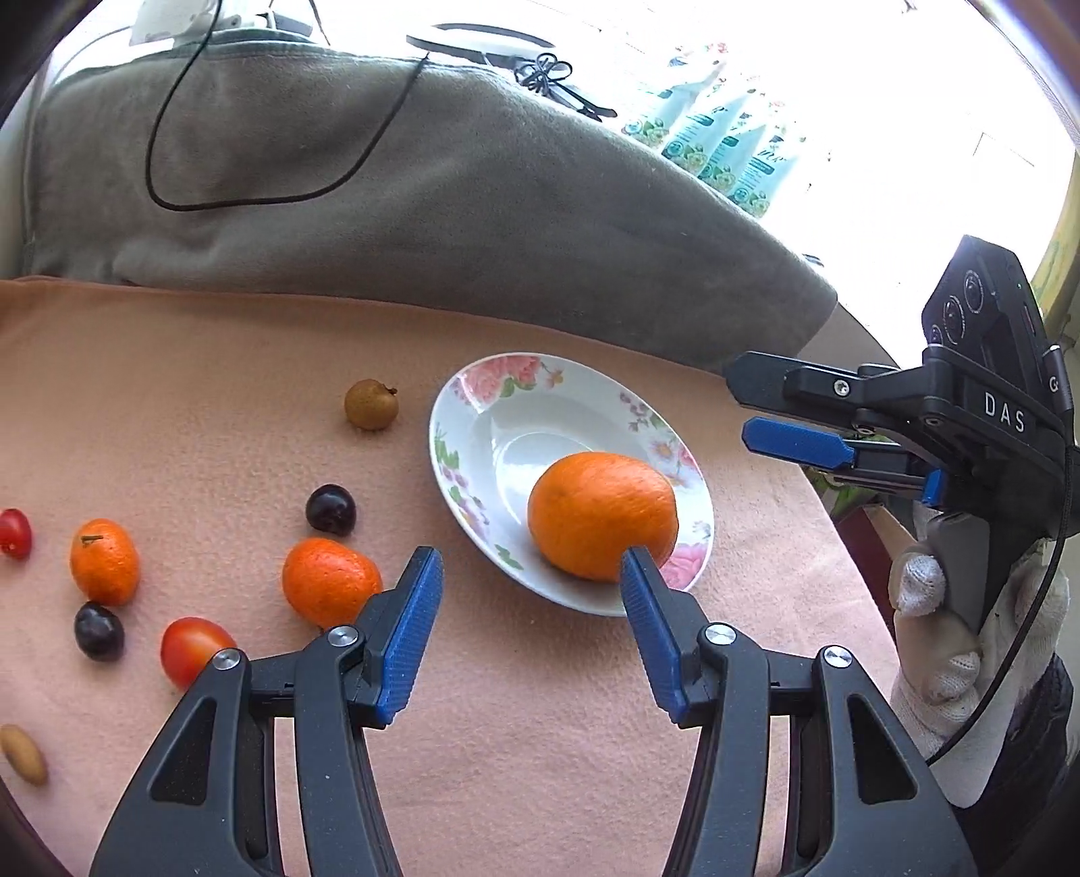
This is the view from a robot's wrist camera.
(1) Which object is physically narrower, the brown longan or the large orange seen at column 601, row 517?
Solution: brown longan
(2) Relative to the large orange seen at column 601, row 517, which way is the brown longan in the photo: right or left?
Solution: left
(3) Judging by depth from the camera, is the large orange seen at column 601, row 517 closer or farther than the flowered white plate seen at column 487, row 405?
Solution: closer
